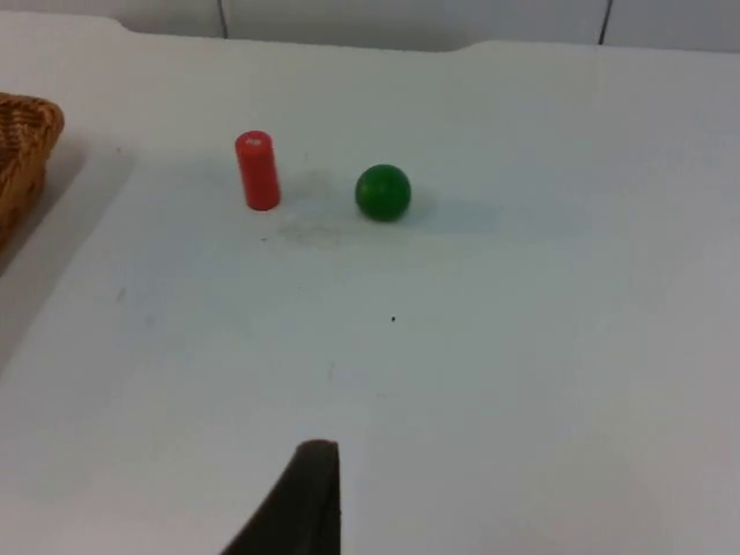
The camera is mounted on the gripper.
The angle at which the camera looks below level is 48°.
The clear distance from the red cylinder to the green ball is 64 mm.
